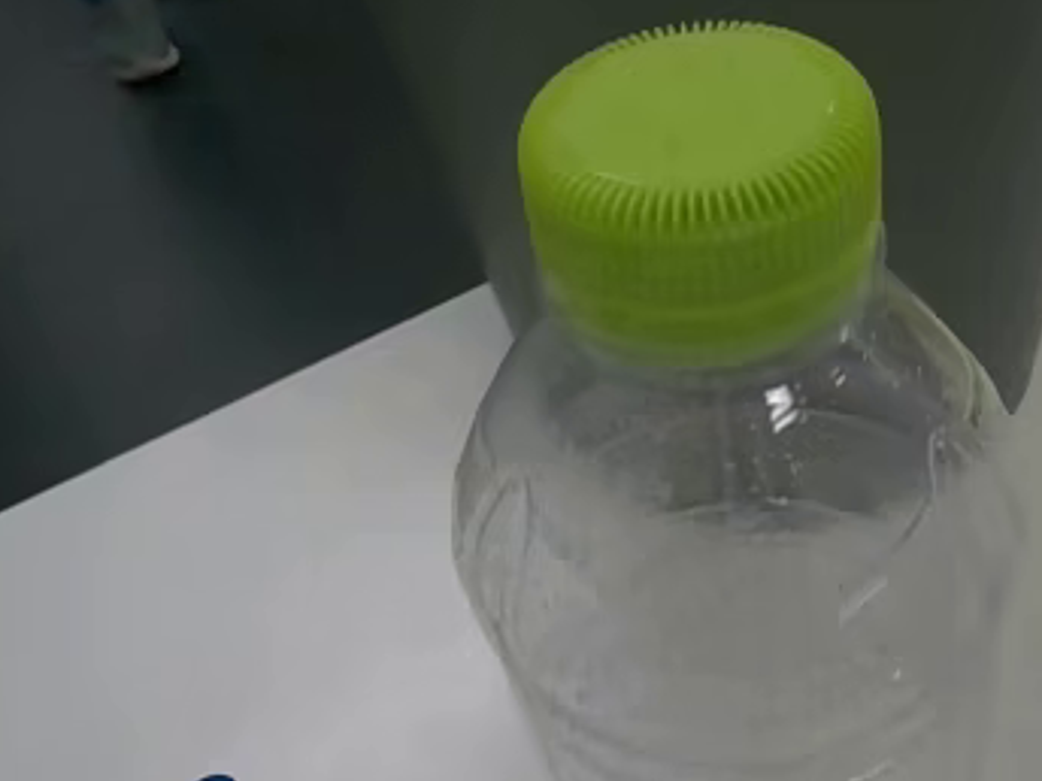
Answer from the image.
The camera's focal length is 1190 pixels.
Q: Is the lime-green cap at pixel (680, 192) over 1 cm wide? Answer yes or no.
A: yes
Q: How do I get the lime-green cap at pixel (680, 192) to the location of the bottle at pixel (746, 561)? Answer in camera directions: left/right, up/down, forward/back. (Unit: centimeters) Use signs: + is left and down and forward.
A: (-0.6, 3.1, 2.1)
